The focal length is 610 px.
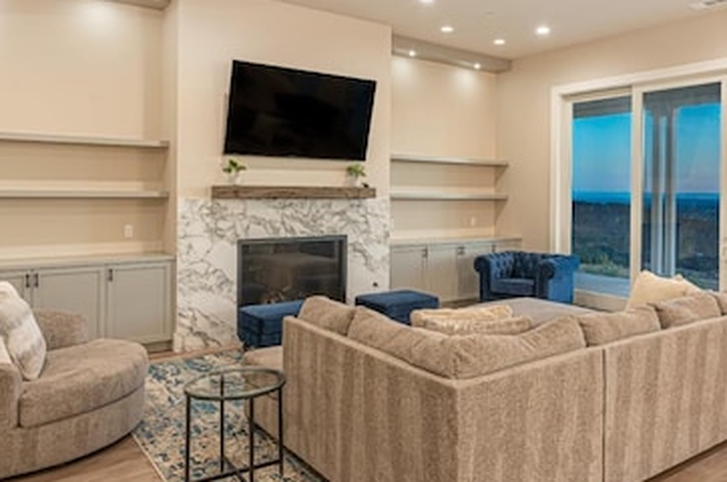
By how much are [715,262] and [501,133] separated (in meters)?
3.47

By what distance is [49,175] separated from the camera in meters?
5.80

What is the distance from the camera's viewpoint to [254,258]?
6.23 m

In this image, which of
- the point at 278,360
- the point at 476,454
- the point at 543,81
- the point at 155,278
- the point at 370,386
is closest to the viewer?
the point at 476,454

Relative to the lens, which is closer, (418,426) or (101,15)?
(418,426)

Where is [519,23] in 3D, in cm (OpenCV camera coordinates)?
(174, -243, 645)

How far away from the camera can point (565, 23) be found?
20.9 ft

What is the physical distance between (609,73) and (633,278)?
8.02 ft

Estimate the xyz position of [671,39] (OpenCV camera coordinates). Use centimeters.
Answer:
(337, -220, 613)

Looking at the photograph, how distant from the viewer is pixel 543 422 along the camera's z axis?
249cm

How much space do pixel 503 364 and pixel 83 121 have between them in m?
4.87

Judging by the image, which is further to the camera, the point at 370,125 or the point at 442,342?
the point at 370,125

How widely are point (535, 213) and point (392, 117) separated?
7.53 feet

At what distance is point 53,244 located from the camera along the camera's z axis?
5855 millimetres

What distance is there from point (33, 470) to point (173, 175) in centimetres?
295

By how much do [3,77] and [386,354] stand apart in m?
4.63

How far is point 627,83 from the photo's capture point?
21.6 ft

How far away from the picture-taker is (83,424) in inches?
142

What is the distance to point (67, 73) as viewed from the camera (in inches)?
227

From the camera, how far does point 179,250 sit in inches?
229

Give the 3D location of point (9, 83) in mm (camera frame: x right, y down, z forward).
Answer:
(-2983, -1369, 5561)

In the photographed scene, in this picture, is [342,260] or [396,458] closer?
[396,458]

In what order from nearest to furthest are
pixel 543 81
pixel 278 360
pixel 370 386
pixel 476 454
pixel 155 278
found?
pixel 476 454, pixel 370 386, pixel 278 360, pixel 155 278, pixel 543 81
